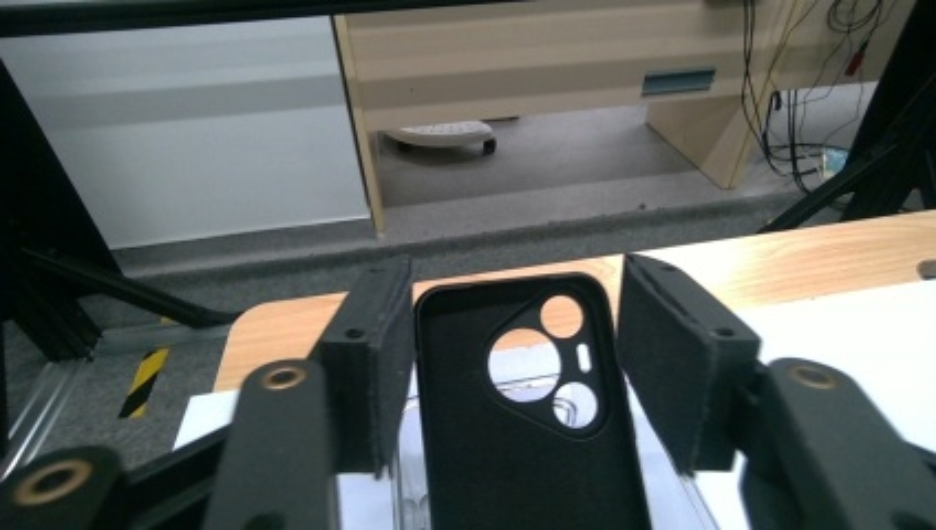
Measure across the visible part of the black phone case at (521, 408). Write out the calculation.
True size ≈ 7.8 cm
Edges: (423, 418), (625, 398)
Size in pixels = √((625 − 423)² + (418 − 398)²) = 203 px
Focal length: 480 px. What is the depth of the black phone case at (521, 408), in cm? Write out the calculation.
Distance from the camera = focal length × true size / size in pixels = 480 × 7.8 / 203 = 18.4 cm
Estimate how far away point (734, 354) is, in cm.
7.2
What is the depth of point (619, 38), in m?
1.256
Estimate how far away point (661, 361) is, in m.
0.088
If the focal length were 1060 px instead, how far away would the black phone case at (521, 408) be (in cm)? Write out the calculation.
Distance from the camera = focal length × true size / size in pixels = 1060 × 7.8 / 203 = 40.7 cm
